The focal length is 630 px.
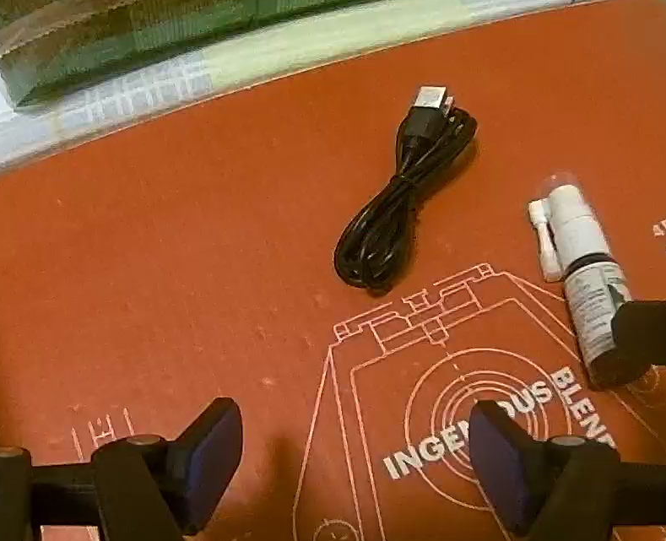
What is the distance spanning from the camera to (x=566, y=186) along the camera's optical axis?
250mm

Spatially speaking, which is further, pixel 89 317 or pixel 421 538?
pixel 89 317

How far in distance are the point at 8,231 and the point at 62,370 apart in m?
0.073

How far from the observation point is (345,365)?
226 millimetres

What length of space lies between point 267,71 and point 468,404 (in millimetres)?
184

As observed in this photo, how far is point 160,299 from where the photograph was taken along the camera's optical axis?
237 millimetres

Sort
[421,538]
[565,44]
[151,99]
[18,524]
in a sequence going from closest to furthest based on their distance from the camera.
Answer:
[18,524] < [421,538] < [151,99] < [565,44]

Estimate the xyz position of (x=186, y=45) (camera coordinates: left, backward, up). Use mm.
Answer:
(75, -299, 113)

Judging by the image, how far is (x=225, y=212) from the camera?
25.7cm

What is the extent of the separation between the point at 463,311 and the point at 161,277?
118mm

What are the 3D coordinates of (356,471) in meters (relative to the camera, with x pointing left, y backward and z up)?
(-0.008, -0.207, -0.068)

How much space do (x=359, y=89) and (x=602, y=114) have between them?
0.126 m

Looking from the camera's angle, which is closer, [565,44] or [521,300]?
[521,300]

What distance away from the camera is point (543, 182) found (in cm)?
27.2

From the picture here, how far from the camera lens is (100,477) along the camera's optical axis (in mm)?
88

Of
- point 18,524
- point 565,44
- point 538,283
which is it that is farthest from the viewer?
point 565,44

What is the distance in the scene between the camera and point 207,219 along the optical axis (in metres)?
0.256

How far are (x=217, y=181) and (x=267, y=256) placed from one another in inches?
1.72

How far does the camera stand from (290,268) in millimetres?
246

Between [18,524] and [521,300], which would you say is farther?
[521,300]

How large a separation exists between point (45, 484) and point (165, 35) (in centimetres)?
24.6

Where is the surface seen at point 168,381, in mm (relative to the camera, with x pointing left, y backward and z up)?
(60, -220, -40)

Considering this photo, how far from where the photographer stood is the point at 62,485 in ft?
0.295
